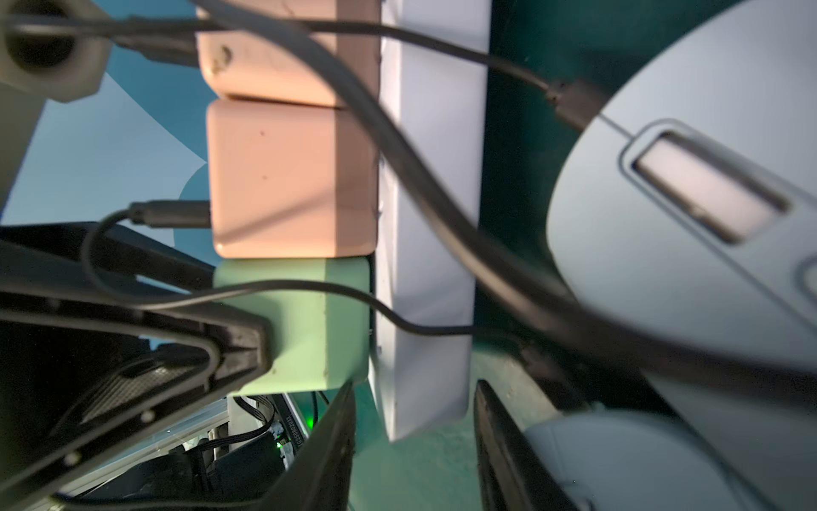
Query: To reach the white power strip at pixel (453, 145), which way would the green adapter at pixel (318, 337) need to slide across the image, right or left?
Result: right
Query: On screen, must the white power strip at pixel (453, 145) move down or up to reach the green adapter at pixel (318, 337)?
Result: down
